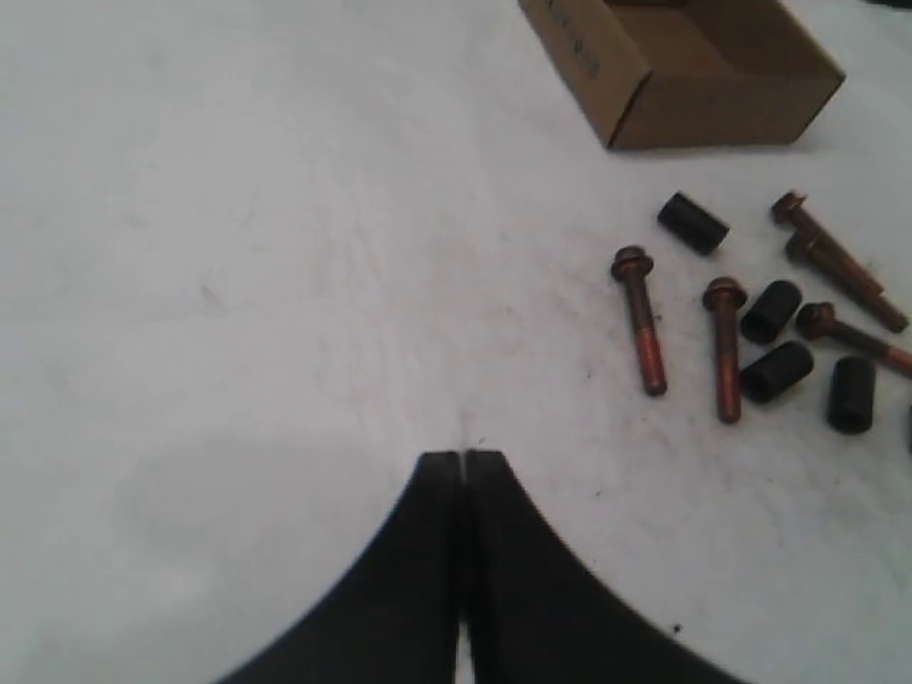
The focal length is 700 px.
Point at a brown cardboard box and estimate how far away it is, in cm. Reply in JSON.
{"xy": [660, 71], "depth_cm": 36.4}
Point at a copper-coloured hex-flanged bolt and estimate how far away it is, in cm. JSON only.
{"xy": [631, 267], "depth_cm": 33.1}
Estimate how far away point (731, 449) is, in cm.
29.5
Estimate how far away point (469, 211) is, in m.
0.341
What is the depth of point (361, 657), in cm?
6.4
